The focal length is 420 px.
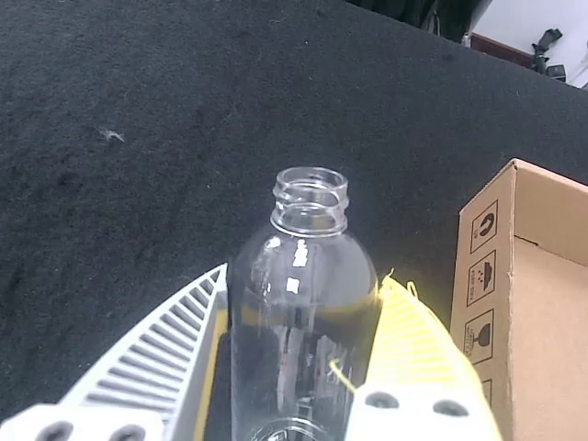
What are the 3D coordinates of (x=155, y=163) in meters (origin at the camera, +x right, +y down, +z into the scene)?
(-0.074, -0.029, 0.243)

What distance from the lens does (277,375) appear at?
0.114 m

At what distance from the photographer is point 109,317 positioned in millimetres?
192

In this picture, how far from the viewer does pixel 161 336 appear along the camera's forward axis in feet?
0.323

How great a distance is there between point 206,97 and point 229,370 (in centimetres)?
17.9

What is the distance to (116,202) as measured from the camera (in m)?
0.225

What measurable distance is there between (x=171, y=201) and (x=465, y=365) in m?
0.178

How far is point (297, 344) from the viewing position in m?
0.110

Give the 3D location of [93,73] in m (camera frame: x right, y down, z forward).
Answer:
(-0.123, -0.091, 0.272)

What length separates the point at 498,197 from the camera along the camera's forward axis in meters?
0.225

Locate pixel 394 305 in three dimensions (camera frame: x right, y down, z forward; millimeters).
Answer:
(31, 25, 117)

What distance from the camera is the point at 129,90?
270mm

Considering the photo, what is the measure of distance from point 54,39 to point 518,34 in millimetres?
1564

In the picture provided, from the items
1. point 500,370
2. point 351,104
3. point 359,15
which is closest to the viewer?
point 500,370

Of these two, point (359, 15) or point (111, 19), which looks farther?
point (359, 15)

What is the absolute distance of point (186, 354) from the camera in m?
0.096

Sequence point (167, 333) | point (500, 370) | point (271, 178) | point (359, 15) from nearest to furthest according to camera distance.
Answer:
point (167, 333)
point (500, 370)
point (271, 178)
point (359, 15)

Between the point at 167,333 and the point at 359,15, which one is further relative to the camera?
the point at 359,15

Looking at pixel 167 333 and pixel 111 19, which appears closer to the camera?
pixel 167 333

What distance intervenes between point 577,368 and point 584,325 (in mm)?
29

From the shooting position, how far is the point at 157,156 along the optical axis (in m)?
0.246

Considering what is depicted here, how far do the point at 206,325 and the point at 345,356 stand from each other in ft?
0.124

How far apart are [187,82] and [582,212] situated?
25.2 centimetres
